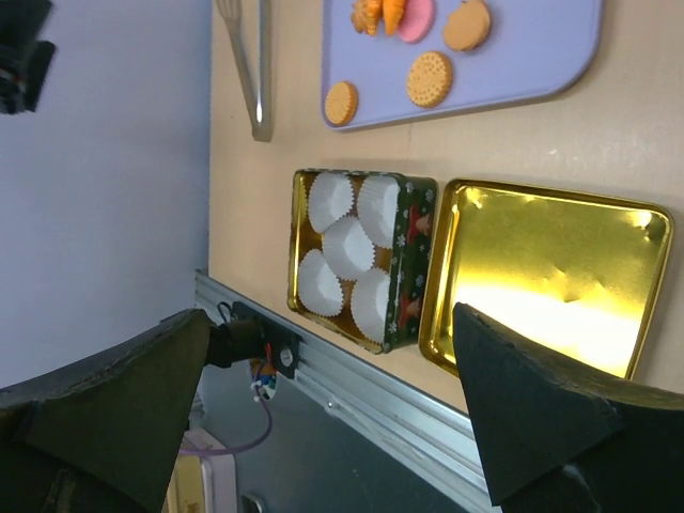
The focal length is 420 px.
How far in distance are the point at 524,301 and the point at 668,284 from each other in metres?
0.098

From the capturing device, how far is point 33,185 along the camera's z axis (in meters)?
0.688

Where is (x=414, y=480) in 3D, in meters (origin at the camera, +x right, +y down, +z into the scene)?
(0.074, 0.234, 0.445)

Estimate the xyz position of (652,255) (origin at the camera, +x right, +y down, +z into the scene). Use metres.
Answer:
(0.199, -0.003, 0.269)

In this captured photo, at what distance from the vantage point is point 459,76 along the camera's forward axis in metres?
0.369

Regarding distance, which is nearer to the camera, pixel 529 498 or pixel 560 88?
pixel 529 498

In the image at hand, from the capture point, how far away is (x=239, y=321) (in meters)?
0.653

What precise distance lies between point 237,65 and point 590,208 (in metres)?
0.578

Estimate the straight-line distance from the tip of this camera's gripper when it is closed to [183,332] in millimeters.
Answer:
49

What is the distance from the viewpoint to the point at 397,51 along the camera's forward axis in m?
0.422

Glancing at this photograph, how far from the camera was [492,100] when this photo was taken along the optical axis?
0.338 m

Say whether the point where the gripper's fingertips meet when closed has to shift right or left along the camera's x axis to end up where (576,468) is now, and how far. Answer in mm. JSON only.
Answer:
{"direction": "right", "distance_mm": 44}

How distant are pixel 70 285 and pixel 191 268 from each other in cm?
22.1

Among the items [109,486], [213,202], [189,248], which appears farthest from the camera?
[189,248]

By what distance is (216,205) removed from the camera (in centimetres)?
79.0

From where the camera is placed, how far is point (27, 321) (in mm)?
720

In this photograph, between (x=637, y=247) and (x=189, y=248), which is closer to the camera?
(x=637, y=247)

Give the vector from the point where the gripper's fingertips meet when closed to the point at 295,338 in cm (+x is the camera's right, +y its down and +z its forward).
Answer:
(-6.4, 9.2, 45.3)

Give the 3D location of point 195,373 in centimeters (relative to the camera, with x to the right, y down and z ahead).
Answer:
(-4.8, 3.6, 13.4)

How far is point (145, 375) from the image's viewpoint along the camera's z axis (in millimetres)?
102

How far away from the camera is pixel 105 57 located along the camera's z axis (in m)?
0.714

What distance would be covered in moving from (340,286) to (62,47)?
0.620m

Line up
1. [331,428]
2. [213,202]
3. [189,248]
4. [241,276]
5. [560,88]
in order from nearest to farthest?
[560,88] < [331,428] < [241,276] < [213,202] < [189,248]

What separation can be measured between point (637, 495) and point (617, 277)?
27.1 cm

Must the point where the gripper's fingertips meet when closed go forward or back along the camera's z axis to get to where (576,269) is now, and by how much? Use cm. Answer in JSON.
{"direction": "forward", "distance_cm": 15.8}

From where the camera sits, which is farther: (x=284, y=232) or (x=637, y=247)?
(x=284, y=232)

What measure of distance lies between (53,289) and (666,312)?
2.812ft
